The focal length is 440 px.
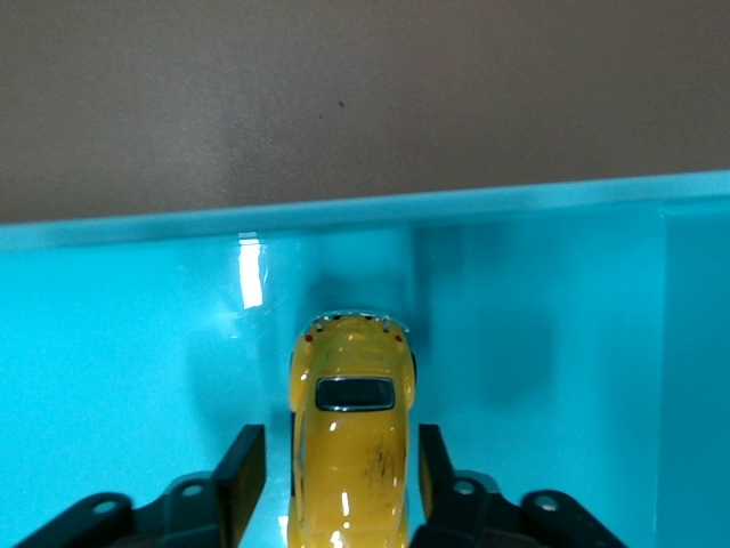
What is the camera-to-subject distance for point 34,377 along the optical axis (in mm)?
170

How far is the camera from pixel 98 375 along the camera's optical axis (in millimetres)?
172

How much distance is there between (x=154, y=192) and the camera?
0.163 meters

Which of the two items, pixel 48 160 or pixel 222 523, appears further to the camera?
pixel 48 160

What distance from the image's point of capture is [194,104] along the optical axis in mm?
160

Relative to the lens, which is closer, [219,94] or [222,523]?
[222,523]

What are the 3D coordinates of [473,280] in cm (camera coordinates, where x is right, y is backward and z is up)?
(4.2, -17.7, -0.1)

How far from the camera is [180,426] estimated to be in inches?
7.03

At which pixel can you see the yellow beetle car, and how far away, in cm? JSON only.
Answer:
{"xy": [349, 438], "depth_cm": 13.9}

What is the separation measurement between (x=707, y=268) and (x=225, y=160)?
0.615ft

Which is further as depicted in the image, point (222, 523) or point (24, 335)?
point (24, 335)

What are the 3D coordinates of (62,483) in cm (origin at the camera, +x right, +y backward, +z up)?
(-12.4, -17.8, -8.3)

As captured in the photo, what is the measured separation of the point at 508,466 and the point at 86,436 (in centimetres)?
17.6

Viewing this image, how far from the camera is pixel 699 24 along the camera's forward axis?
0.560 feet

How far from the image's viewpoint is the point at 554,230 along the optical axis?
176 millimetres

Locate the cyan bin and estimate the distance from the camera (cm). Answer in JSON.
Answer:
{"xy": [127, 343], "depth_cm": 17.1}

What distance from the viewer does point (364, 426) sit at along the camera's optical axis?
13.9cm

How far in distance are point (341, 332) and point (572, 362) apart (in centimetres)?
10.2

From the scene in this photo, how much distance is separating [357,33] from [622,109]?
0.351ft
